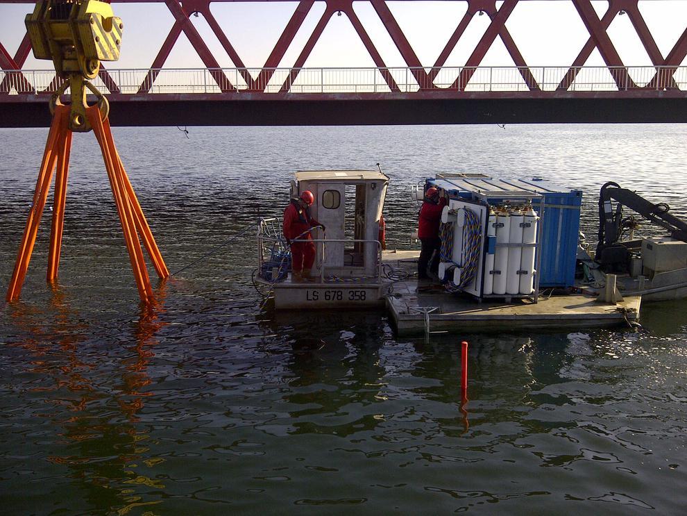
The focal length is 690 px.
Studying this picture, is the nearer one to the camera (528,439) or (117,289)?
(528,439)

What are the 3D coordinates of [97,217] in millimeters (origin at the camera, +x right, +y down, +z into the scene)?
(-10751, -1759, 30344)

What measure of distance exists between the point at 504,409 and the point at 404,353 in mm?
2784

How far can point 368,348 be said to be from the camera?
13523 mm

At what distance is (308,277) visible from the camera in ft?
51.0

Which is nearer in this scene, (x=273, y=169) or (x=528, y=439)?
(x=528, y=439)

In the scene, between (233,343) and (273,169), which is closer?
(233,343)

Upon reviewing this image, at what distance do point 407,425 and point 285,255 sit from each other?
6057 mm

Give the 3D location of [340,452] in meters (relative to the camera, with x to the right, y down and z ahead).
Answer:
(-0.04, 2.68, 9.57)

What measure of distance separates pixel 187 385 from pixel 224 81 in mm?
20428

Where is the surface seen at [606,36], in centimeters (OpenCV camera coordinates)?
(1203, -1011, 3172)

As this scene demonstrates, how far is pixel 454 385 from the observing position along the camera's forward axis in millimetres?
11875

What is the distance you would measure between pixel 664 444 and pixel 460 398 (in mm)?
3062

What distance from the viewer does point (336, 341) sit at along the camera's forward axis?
45.7 ft

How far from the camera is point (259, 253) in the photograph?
630 inches

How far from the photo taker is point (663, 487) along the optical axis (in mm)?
8641

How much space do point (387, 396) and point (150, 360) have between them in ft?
15.0

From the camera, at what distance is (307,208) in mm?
14906

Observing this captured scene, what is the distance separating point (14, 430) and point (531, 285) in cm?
977

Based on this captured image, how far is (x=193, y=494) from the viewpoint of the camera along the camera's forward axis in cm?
859

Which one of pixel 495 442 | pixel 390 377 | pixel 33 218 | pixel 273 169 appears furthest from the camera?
pixel 273 169

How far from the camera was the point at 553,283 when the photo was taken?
49.8 ft

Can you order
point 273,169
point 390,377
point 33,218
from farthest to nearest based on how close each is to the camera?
point 273,169 > point 33,218 > point 390,377
